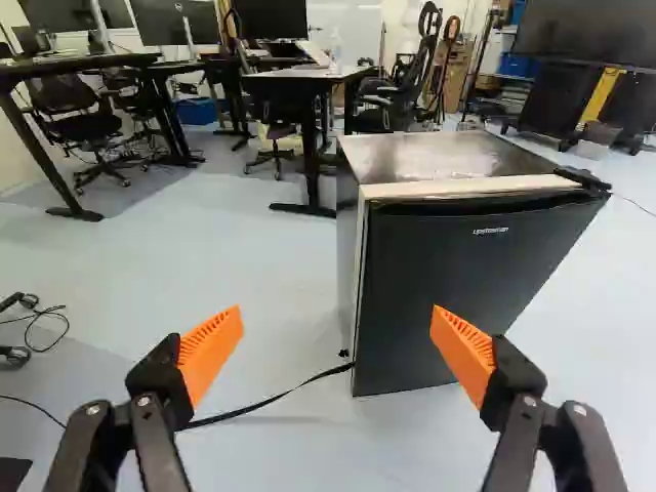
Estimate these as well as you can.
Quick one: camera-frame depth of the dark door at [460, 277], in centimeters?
52.9 centimeters.
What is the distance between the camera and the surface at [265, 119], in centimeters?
188.9 centimeters.
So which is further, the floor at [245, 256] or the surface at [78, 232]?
The surface at [78, 232].
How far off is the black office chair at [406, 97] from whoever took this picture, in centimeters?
154.6 centimeters.
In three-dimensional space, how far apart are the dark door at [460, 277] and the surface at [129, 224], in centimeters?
221.1 centimeters.
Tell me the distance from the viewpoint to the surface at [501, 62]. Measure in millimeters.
3984 millimeters.
